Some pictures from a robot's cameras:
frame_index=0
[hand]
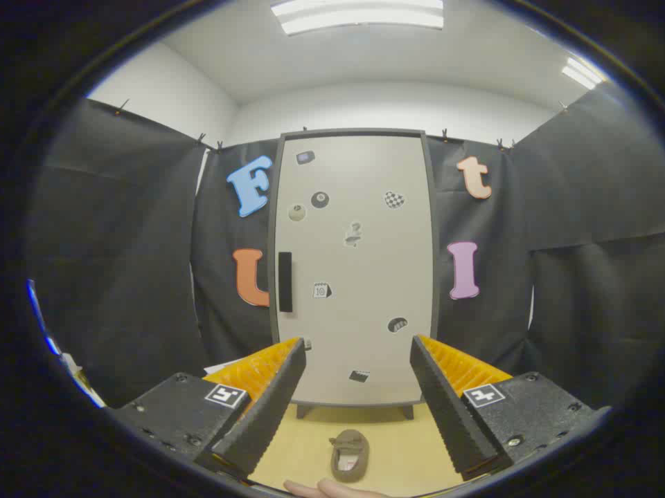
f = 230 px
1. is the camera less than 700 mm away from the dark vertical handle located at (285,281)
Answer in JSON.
{"result": true}
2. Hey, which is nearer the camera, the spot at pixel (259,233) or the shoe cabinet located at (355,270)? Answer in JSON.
{"result": "shoe cabinet located at (355,270)"}
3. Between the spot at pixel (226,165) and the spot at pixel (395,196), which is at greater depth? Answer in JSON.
{"result": "spot at pixel (226,165)"}
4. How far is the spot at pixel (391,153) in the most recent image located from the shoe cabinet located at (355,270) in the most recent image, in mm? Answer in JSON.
{"result_mm": 341}
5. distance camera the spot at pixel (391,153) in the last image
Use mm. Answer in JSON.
{"result_mm": 505}
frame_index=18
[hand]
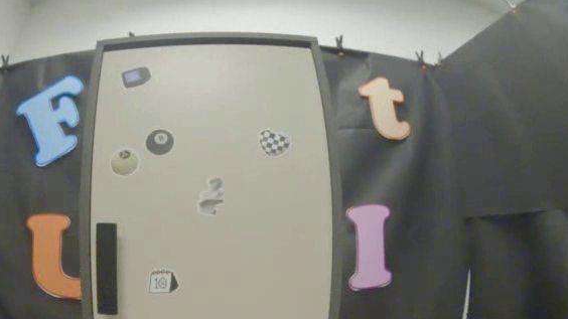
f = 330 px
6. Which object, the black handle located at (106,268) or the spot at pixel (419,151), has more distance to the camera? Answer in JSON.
{"result": "spot at pixel (419,151)"}
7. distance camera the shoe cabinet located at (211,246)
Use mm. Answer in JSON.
{"result_mm": 433}
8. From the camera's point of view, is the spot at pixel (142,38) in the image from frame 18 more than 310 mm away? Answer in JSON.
{"result": true}
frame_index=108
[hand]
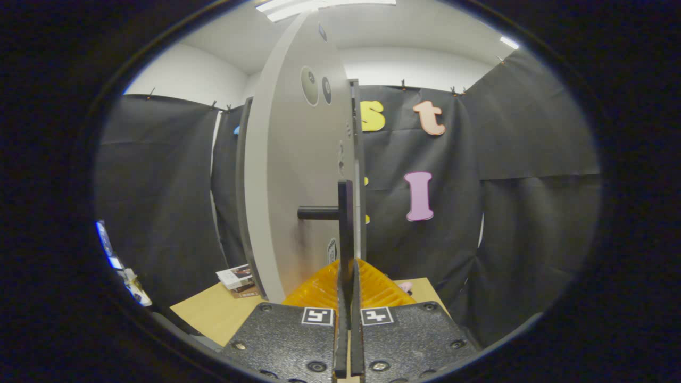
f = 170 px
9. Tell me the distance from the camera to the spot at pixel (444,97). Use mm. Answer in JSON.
{"result_mm": 877}
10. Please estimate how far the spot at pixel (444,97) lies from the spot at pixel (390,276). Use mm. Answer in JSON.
{"result_mm": 1463}
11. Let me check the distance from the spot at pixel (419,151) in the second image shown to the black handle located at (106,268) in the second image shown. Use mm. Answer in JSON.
{"result_mm": 1141}
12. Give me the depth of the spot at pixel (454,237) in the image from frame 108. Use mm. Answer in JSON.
{"result_mm": 923}
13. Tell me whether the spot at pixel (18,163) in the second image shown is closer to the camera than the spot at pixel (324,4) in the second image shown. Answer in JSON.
{"result": true}
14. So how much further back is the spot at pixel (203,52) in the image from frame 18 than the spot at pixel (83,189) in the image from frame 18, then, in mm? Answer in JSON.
{"result_mm": 123}
